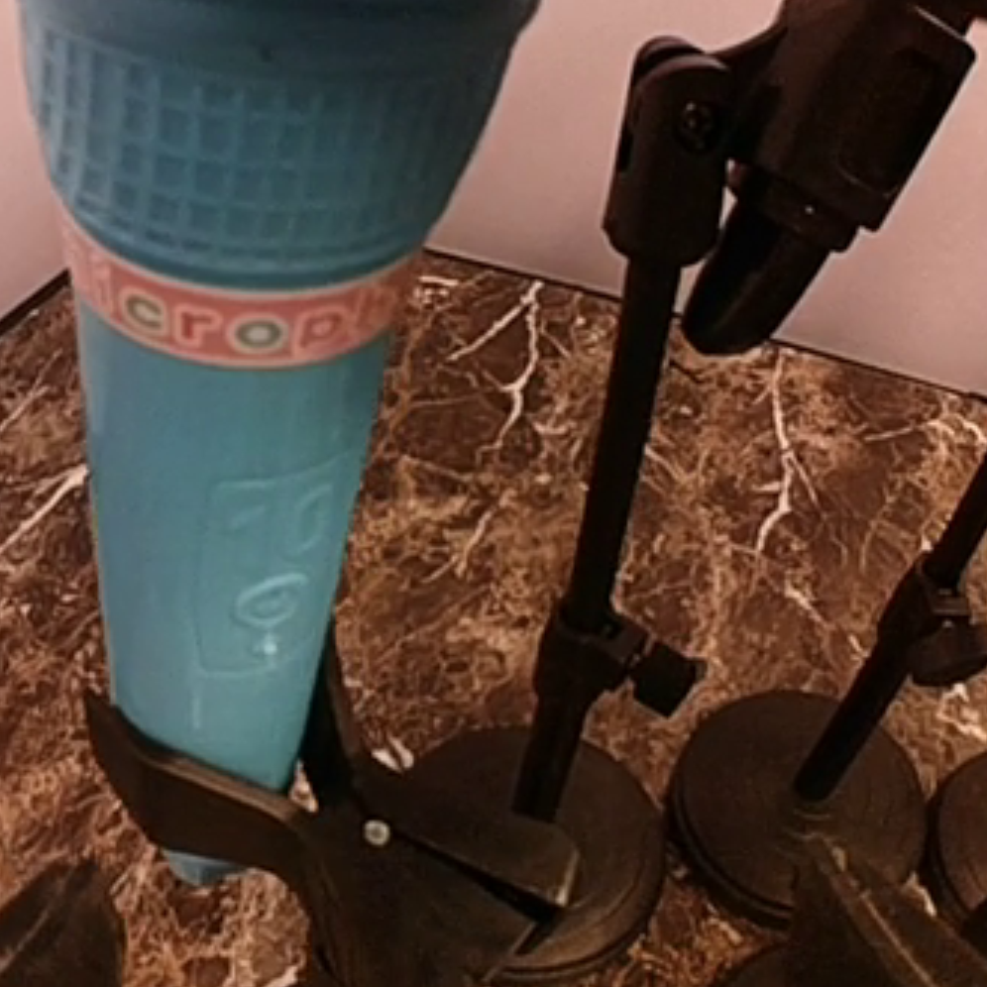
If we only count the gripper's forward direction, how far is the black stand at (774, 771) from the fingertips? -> 21.9 cm
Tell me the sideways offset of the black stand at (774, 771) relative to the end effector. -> 13.7 cm to the right
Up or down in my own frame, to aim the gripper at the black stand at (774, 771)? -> down
